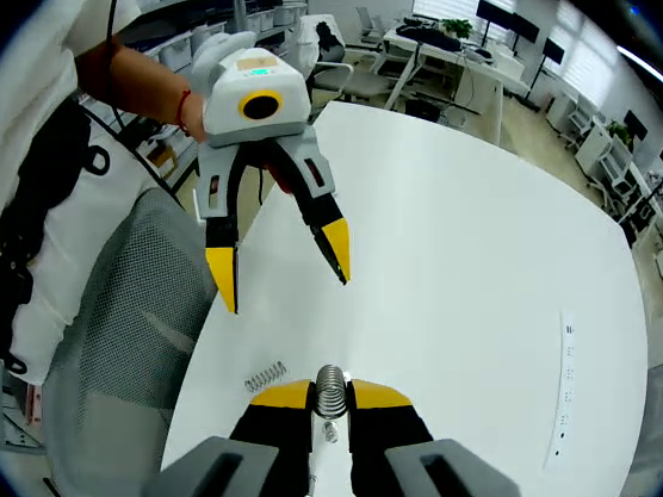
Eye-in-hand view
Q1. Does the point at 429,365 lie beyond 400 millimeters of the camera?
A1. no

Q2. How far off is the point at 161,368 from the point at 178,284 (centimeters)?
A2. 12.8 centimeters

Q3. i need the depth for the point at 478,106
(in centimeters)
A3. 210.7 centimeters

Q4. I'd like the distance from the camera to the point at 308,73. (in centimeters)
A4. 134.9 centimeters

